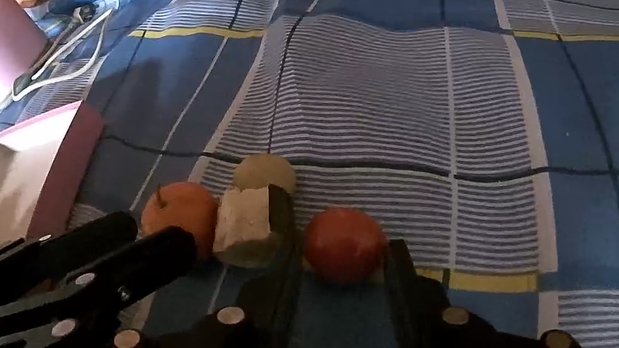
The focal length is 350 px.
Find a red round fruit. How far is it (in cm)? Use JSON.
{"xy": [345, 243], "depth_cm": 11.6}
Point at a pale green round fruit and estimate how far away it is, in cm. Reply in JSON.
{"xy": [266, 172], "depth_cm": 14.3}
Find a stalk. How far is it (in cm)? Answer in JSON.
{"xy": [162, 197], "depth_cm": 13.4}
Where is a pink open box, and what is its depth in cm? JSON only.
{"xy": [67, 153], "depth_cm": 18.1}
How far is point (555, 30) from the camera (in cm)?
18.6
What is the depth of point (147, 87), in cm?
23.5
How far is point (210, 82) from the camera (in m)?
0.224
